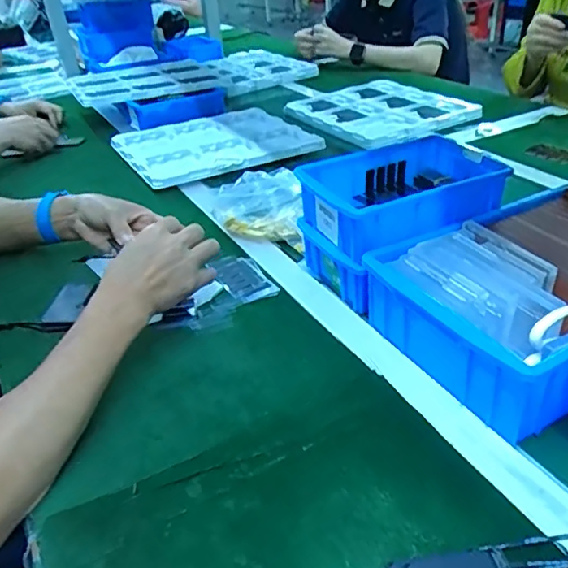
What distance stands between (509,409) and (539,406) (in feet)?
0.076

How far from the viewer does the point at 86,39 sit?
173.0 centimetres

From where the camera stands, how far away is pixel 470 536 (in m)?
0.362

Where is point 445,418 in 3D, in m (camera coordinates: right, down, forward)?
(0.133, 0.110, 0.447)

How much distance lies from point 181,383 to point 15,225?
1.254 feet

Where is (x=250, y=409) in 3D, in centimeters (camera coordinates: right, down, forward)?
(-2.9, 10.9, 47.4)

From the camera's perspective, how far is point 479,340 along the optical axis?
1.312 ft

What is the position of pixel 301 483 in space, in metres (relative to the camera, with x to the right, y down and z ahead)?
(0.013, 0.147, 0.402)

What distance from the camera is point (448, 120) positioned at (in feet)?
3.612

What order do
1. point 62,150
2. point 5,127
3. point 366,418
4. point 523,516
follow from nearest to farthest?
1. point 523,516
2. point 366,418
3. point 5,127
4. point 62,150

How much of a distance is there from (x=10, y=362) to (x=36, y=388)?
21.0 cm

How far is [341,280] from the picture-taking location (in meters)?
0.595

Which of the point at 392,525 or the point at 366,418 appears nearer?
the point at 392,525

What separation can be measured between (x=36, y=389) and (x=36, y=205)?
0.367m

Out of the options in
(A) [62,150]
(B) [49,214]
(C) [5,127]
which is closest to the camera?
(B) [49,214]

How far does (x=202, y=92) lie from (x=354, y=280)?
887mm

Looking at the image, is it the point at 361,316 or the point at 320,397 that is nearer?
the point at 320,397

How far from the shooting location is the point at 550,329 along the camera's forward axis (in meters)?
0.432

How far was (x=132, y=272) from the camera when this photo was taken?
0.501m

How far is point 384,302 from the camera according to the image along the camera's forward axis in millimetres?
524

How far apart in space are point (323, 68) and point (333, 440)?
54.04 inches

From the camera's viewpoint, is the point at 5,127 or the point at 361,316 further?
the point at 5,127

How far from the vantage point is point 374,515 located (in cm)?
37.8
